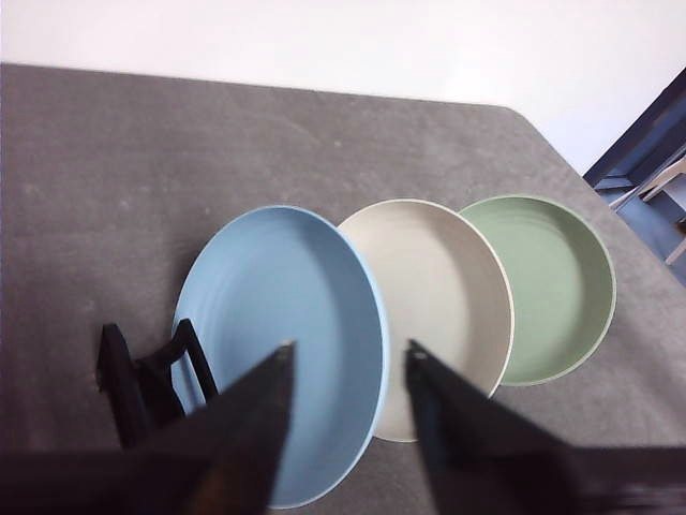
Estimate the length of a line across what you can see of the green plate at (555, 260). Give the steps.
Real span ~ 17.7 cm
Opposite edges: (525, 197), (569, 371)
Span in pixels = sqrt((569 - 525)**2 + (371 - 197)**2) = 179 px
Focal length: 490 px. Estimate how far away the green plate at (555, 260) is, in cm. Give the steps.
Distance = focal length * real span / span in pixels = 490 * 17.7 / 179 = 48.5 cm
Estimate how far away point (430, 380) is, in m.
0.105
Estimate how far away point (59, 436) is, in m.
0.345
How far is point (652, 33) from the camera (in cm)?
111.5
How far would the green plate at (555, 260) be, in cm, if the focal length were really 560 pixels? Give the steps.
Distance = focal length * real span / span in pixels = 560 * 17.7 / 179 = 55.4 cm
